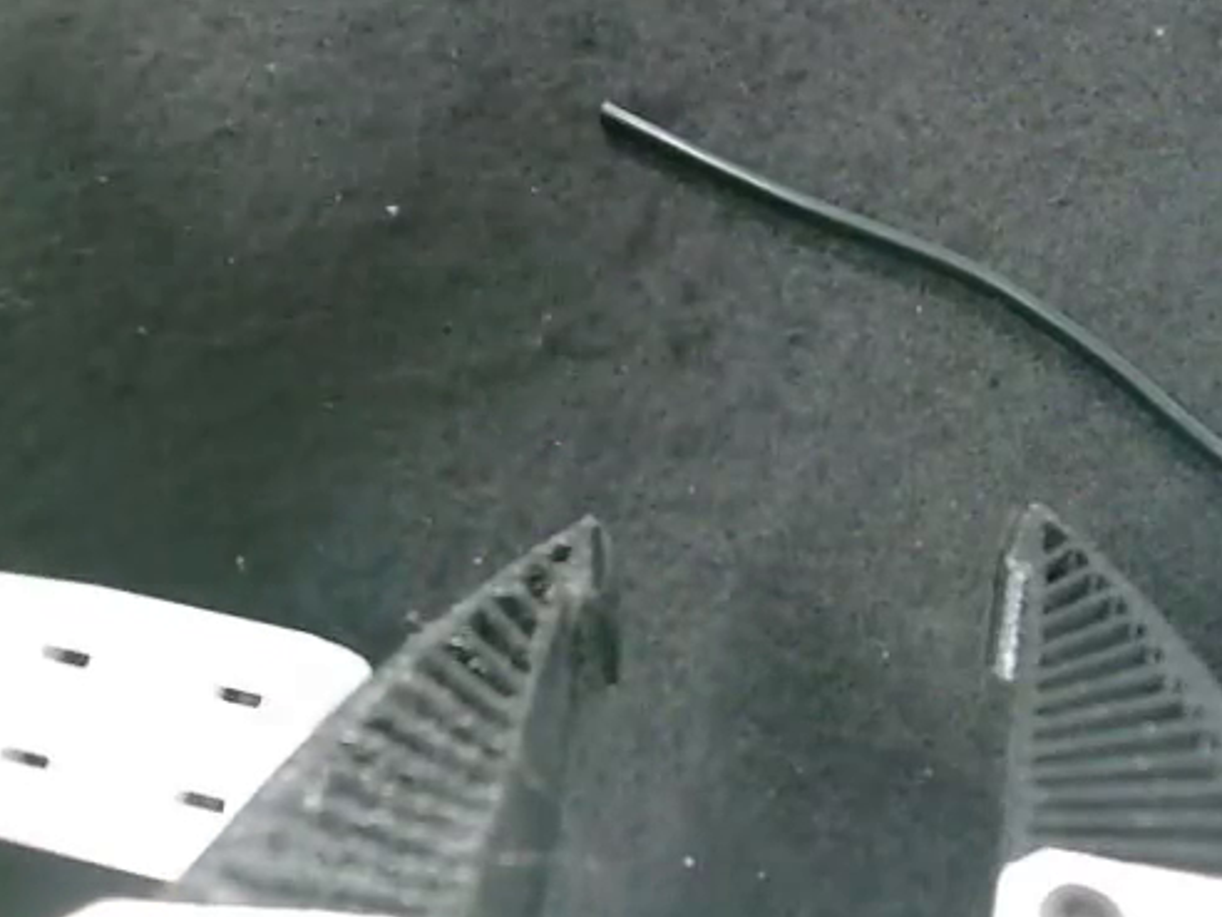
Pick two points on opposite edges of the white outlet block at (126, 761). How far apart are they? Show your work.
Physical span ≈ 3.0 cm
Edges: (103, 866), (163, 602)
Apparent span = √((163 - 103)² + (866 - 602)²) = 271 px
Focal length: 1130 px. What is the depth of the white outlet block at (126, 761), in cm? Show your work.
Depth = focal length × physical span / apparent span = 1130 × 3.0 / 271 = 12.5 cm
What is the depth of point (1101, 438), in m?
0.164
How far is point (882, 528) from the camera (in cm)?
15.9
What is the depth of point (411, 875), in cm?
8.3
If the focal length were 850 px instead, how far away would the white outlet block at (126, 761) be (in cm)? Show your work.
Depth = focal length × physical span / apparent span = 850 × 3.0 / 271 = 9.4 cm
